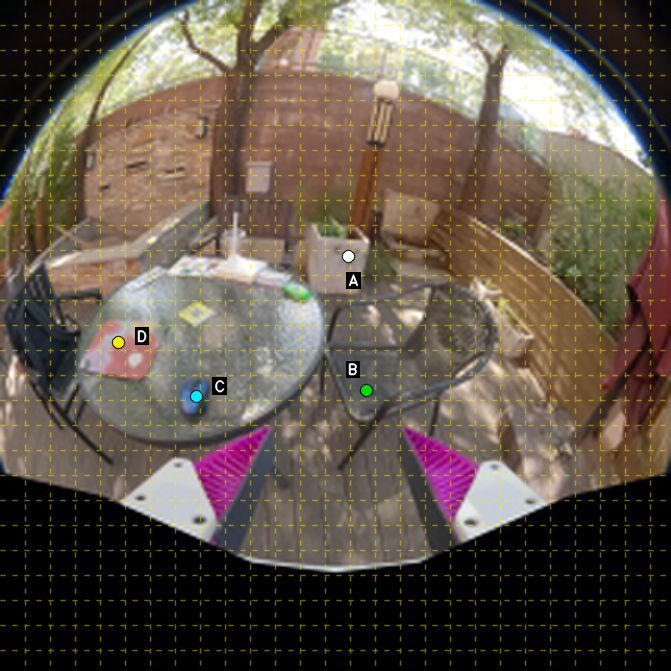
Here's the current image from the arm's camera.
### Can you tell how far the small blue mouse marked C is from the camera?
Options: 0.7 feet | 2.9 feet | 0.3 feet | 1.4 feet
1.4 feet

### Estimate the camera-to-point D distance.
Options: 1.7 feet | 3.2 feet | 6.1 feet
1.7 feet

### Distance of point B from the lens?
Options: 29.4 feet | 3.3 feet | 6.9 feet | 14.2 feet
3.3 feet

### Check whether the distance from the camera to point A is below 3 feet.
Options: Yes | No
No

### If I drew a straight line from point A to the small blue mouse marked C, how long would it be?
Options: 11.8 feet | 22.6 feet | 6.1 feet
6.1 feet

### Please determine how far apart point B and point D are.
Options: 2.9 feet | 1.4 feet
2.9 feet

